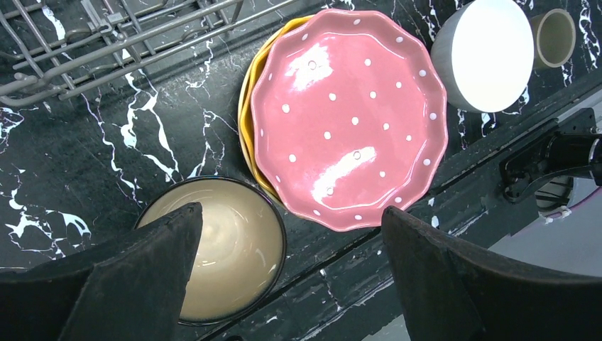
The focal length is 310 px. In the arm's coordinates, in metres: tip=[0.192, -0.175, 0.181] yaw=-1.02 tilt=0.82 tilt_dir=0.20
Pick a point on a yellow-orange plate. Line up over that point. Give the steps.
Yellow-orange plate: pixel (247, 121)
Spot straight below the gripper: (248, 182)
Offset right in the picture ≈ 0.003 m
Offset up in the picture ≈ 0.049 m
Picture right, in the arm's axes = (cos(yaw), sin(yaw)) = (cos(-1.02), sin(-1.02)) = (0.523, -0.852)
Picture up, in the arm's axes = (-sin(yaw), cos(yaw)) = (0.852, 0.523)
Move = offset right * picture right + offset up * picture up = 0.003 * (0.523, -0.852) + 0.049 * (0.852, 0.523) = (0.043, 0.023) m
New position = tip + move = (0.192, -0.175) + (0.043, 0.023) = (0.235, -0.152) m
Length of the move = sqrt(0.043^2 + 0.023^2) = 0.049 m
Lined up before moving (within 0.02 m)? 0.049 >= 0.02, so no
